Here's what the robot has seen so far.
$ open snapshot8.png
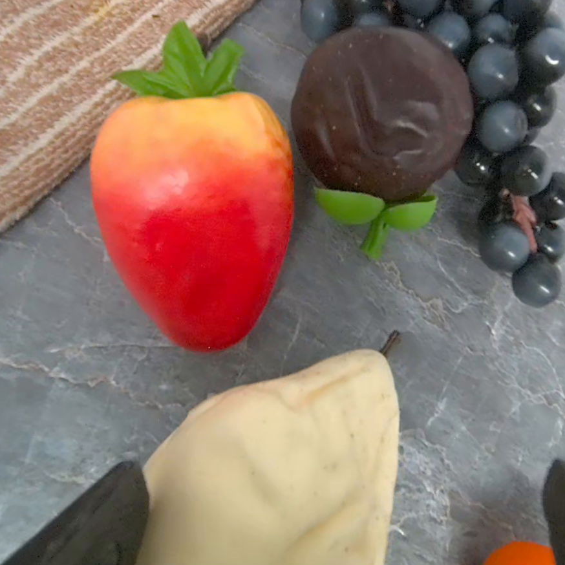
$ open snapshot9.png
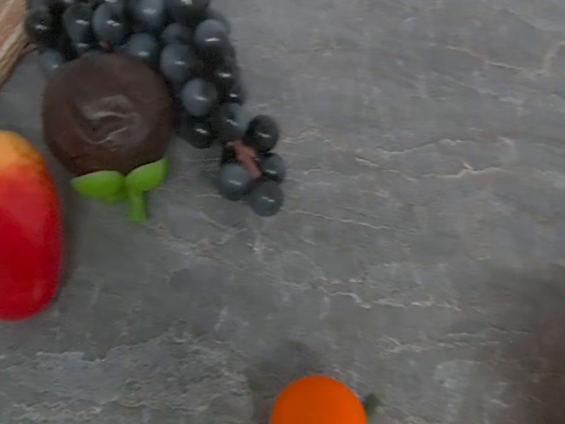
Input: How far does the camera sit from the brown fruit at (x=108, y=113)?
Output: around 20.9 cm
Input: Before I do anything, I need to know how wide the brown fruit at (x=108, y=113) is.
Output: around 6.0 cm
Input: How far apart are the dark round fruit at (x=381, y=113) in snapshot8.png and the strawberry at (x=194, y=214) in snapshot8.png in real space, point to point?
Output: around 5.9 cm
